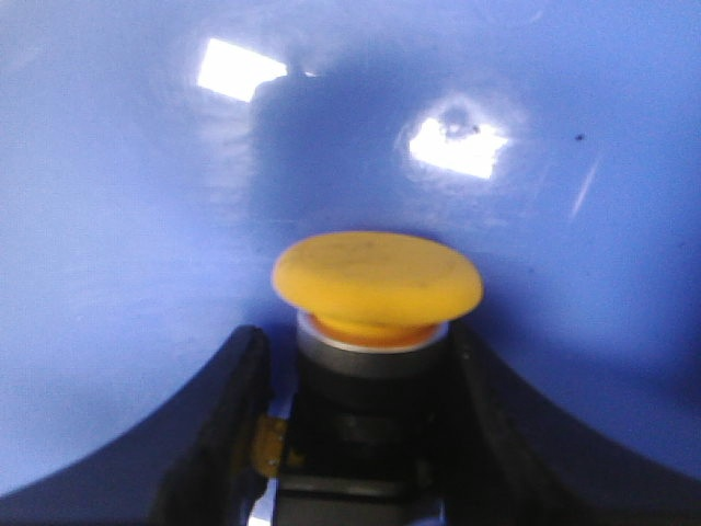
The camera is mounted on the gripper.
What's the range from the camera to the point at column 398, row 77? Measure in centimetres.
11.4 cm
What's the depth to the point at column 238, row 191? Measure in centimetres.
11.9 cm
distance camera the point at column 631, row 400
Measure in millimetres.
129 mm
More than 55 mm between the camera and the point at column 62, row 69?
yep
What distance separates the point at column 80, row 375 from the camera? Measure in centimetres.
13.0 cm
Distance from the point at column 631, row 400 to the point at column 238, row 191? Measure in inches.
4.1 in
